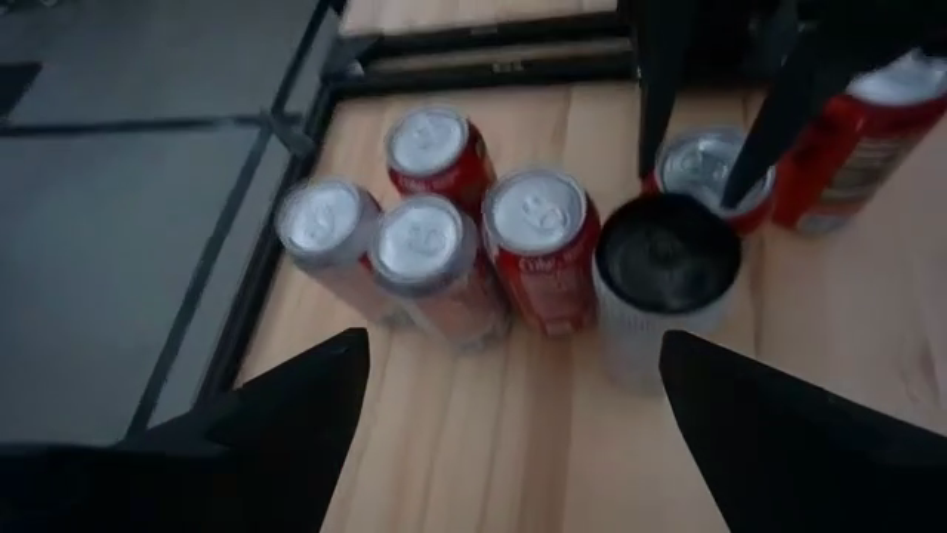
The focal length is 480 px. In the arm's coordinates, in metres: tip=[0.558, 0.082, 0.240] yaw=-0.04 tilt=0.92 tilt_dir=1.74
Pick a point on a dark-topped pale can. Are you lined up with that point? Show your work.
Dark-topped pale can: pixel (662, 282)
Where the gripper would land if lowered vertically: (592, 484)
Offset right in the picture ≈ 0.044 m
Offset up in the picture ≈ 0.053 m
Picture right, in the arm's axes = (cos(yaw), sin(yaw)) = (cos(-0.04), sin(-0.04)) = (0.999, -0.040)
Picture up, in the arm's axes = (-sin(yaw), cos(yaw)) = (0.040, 0.999)
Move = offset right × picture right + offset up × picture up = 0.044 × (0.999, -0.040) + 0.053 × (0.040, 0.999) = (0.046, 0.051) m
New position = tip + move = (0.558, 0.082) + (0.046, 0.051) = (0.604, 0.133) m
Length of the move = √(0.046² + 0.051²) = 0.069 m
Lined up (within 0.02 m)? 0.069 ≥ 0.02, so no
